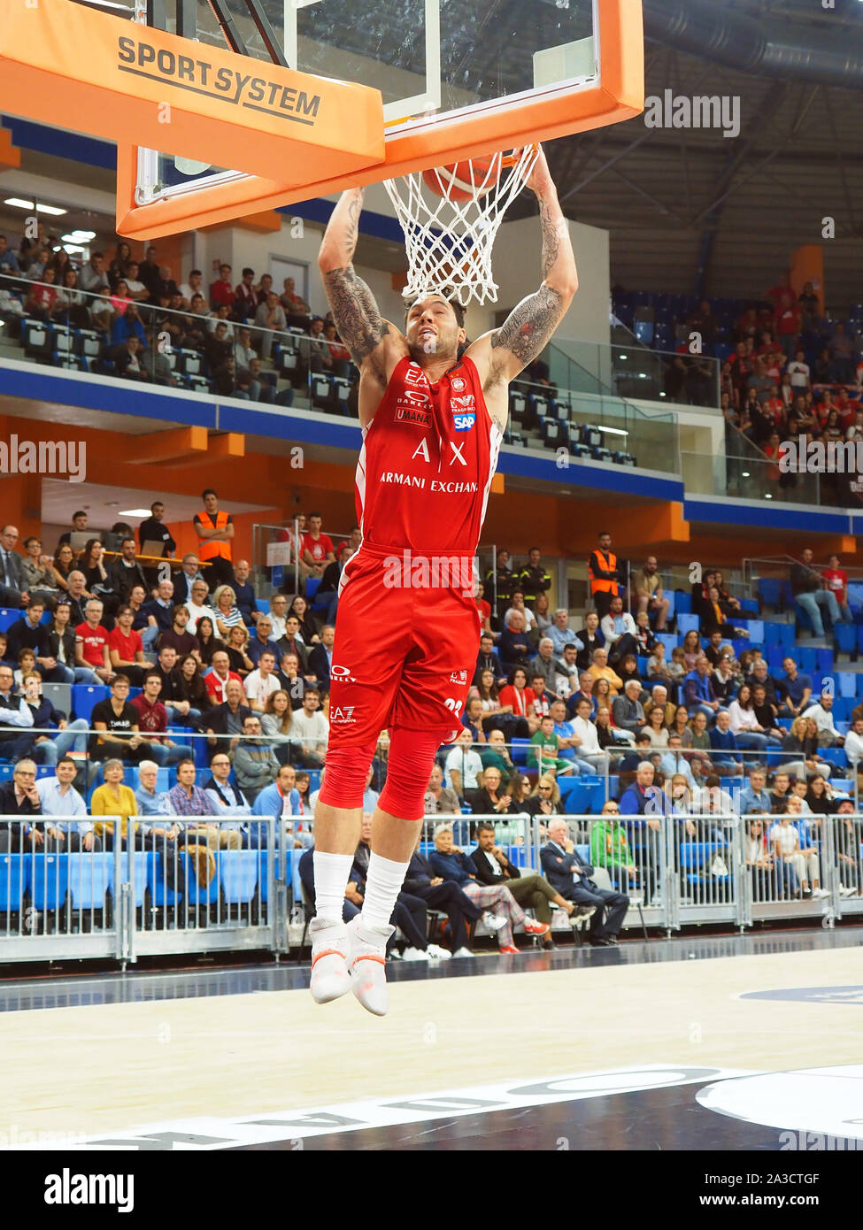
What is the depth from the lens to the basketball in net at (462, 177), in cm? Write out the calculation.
Edges: (423, 180), (501, 160)
Actual span parallel to the image plane ≈ 29.8 cm
Span in pixels = √((501 - 423)² + (180 - 160)²) = 81 px
Focal length ≈ 1450 px
Distance from the camera = focal length × actual span / span in pixels = 1450 × 29.8 / 81 = 533.5 cm
